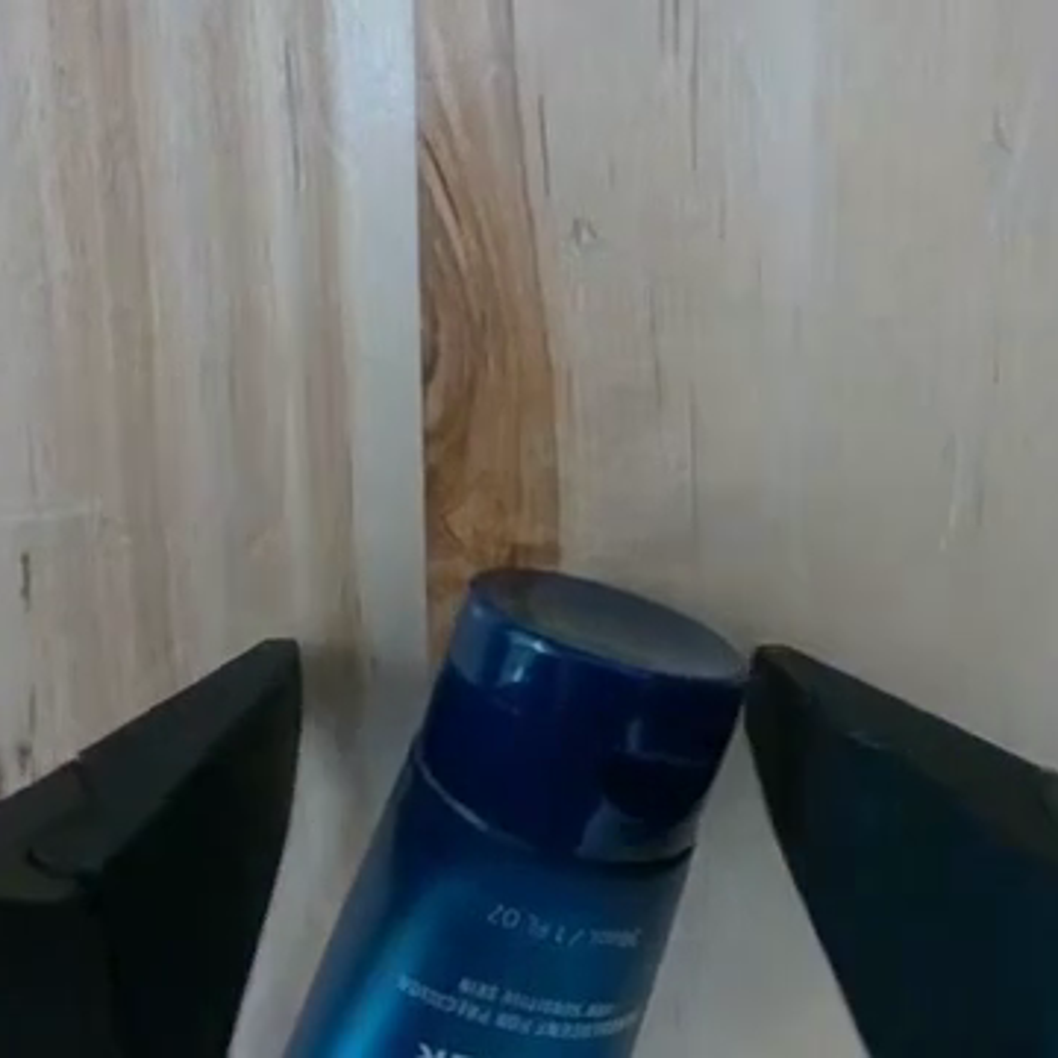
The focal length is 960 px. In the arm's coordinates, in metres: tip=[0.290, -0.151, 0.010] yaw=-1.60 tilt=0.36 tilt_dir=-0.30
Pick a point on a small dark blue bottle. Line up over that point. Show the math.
Small dark blue bottle: pixel (506, 915)
Going straight down, the gripper lands at: (526, 704)
Gap right in the image ≈ -0.006 m
Gap up in the image ≈ -0.017 m
Image right, in the arm's axes = (cos(yaw), sin(yaw)) = (cos(-1.60), sin(-1.60)) = (-0.029, -1.000)
Image up, in the arm's axes = (-sin(yaw), cos(yaw)) = (1.000, -0.029)
Move = gap right × image right + gap up × image up = -0.006 × (-0.029, -1.000) + (-0.017) × (1.000, -0.029) = (-0.017, 0.006) m
Target = tip + move = (0.290, -0.151) + (-0.017, 0.006) = (0.273, -0.145) m
Distance to move = √((-0.017)² + 0.006²) = 0.018 m
Lined up to begin with (within 0.02 m)? 0.018 < 0.02, so yes
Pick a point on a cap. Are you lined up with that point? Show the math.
Cap: pixel (592, 686)
Going straight down, the gripper lands at: (526, 704)
Gap right in the image ≈ 0.002 m
Gap up in the image ≈ 0.006 m
Image right, in the arm's axes = (cos(yaw), sin(yaw)) = (cos(-1.60), sin(-1.60)) = (-0.029, -1.000)
Image up, in the arm's axes = (-sin(yaw), cos(yaw)) = (1.000, -0.029)
Move = gap right × image right + gap up × image up = 0.002 × (-0.029, -1.000) + 0.006 × (1.000, -0.029) = (0.006, -0.002) m
Target = tip + move = (0.290, -0.151) + (0.006, -0.002) = (0.296, -0.153) m
Distance to move = √(0.006² + (-0.002)²) = 0.006 m
Lined up (within 0.02 m)? 0.006 < 0.02, so yes
